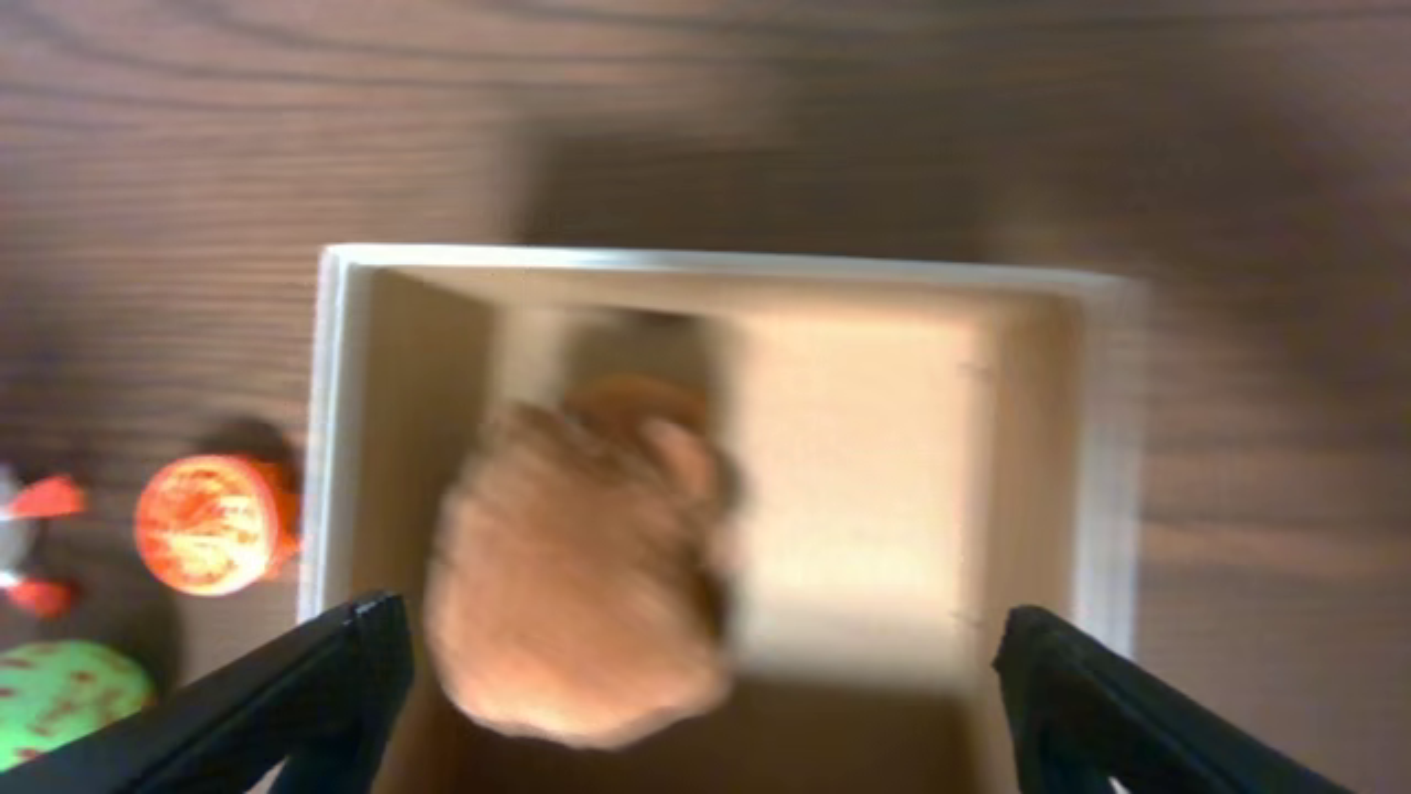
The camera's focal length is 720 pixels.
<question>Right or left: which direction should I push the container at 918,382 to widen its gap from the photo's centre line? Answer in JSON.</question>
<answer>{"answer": "right"}</answer>
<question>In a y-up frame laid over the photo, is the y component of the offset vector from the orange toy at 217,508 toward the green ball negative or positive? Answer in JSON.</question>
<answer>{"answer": "negative"}</answer>
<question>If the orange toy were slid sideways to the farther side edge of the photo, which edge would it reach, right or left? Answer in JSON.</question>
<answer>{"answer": "right"}</answer>
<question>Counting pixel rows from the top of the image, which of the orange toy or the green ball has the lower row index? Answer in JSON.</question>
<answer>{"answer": "the orange toy"}</answer>
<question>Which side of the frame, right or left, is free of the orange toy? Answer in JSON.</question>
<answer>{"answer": "right"}</answer>
